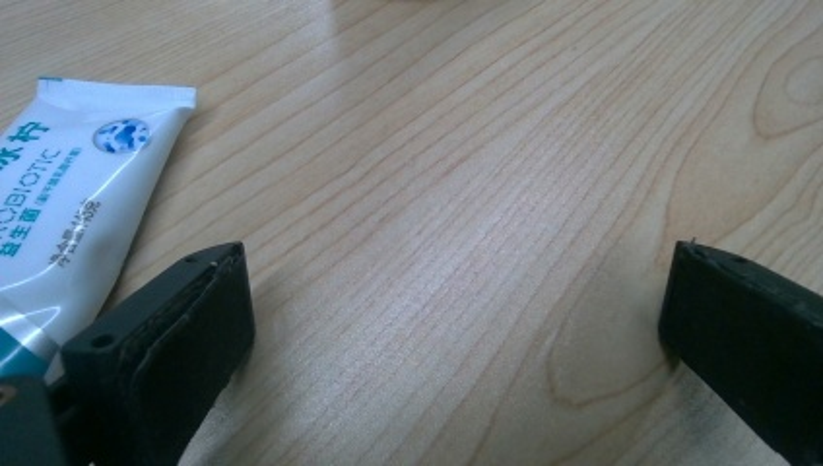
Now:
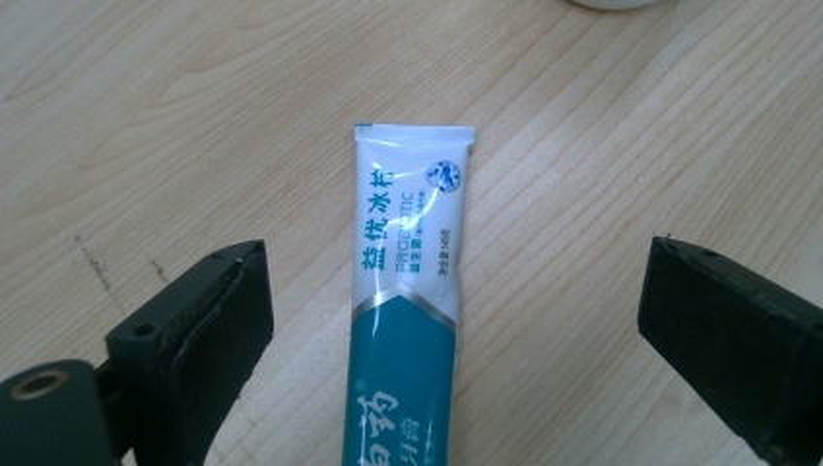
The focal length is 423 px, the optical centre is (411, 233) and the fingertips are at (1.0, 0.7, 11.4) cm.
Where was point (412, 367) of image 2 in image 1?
out of view
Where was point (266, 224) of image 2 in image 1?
out of view
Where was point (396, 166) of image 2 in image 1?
[62, 121]
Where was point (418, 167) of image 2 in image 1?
[90, 124]
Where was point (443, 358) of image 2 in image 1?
out of view
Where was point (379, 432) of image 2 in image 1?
out of view
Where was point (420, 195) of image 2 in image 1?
[71, 154]
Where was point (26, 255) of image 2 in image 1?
out of view
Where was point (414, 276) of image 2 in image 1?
[3, 261]
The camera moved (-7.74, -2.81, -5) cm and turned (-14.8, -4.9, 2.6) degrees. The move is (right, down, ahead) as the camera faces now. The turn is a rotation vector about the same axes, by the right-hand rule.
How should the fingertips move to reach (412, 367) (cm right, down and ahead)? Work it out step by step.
Match in image 1: out of view, so can't triangulate
Depth by eye ~ 13.3 cm
Right of the camera = (x - centre x) * depth / focal length = (412 - 411) * 13.3 / 423 = 0.0 cm
Down from the camera = (y - centre y) * depth / focal length = (367 - 233) * 13.3 / 423 = 4.2 cm
From the fingertips = (right, down, depth) - fingertips = (0.0, 4.2, 13.3) - (1.0, 0.7, 11.4) = (-1.0, 3.5, 1.9) cm
Between the fingers? no
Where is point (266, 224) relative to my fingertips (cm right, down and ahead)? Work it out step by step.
Match in image 1: out of view, so can't triangulate
Depth by eye ~ 16.9 cm
Right of the camera = (x - centre x) * depth / focal length = (266 - 411) * 16.9 / 423 = -5.8 cm
Down from the camera = (y - centre y) * depth / focal length = (224 - 233) * 16.9 / 423 = -0.4 cm
From the fingertips = (right, down, depth) - fingertips = (-5.8, -0.4, 16.9) - (1.0, 0.7, 11.4) = (-6.8, -1.1, 5.5) cm
Between the fingers? no
